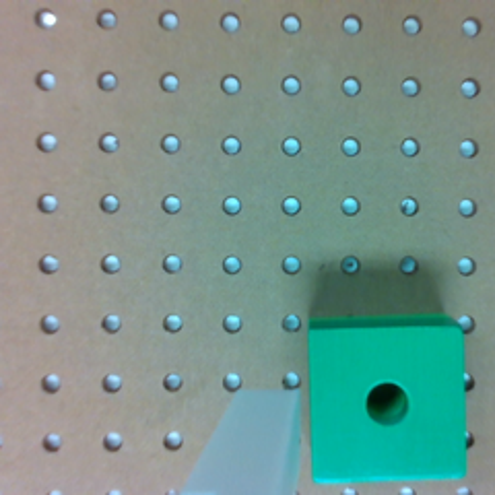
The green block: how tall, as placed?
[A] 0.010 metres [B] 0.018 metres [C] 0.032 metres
[C]
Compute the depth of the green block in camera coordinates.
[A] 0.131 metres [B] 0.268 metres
[B]
